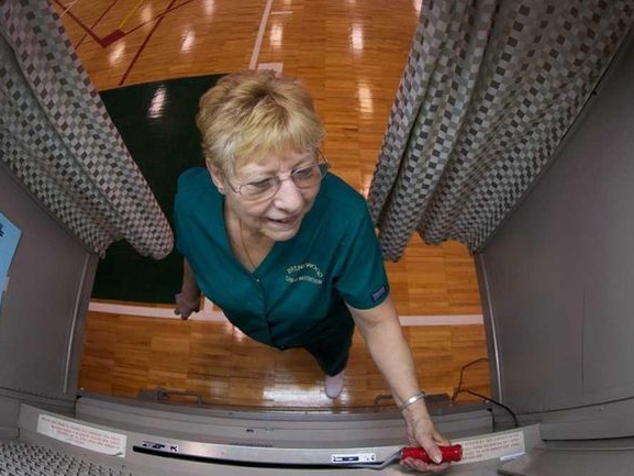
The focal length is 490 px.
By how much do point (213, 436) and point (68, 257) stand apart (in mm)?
679

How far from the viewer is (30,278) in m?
1.16

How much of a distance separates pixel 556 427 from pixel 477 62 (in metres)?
0.75

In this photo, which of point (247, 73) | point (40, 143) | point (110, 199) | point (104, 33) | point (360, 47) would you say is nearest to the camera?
point (247, 73)

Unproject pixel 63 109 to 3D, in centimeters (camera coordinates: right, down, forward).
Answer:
(-51, -26, 99)

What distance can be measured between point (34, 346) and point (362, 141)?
1122mm

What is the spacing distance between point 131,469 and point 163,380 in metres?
0.54

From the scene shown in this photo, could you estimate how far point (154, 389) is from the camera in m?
1.36

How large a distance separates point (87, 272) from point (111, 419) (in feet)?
1.68

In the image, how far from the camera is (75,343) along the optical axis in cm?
138

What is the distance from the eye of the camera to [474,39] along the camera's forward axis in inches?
31.8

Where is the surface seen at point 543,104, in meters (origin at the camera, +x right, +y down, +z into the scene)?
(0.46, -0.27, 0.99)

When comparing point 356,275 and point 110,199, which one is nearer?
point 356,275

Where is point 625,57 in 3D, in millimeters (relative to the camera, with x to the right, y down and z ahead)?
(540, -316, 864)

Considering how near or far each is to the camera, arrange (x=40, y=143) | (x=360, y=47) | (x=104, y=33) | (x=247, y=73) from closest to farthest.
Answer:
(x=247, y=73) → (x=40, y=143) → (x=104, y=33) → (x=360, y=47)

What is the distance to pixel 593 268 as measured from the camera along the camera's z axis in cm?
99

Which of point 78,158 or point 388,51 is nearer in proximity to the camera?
point 78,158

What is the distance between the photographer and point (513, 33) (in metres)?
0.82

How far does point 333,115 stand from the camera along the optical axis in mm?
1673

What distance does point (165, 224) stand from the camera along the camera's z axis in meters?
1.46

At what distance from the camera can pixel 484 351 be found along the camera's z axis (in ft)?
4.93

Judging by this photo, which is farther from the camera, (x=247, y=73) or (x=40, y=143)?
(x=40, y=143)

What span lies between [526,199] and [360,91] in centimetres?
72
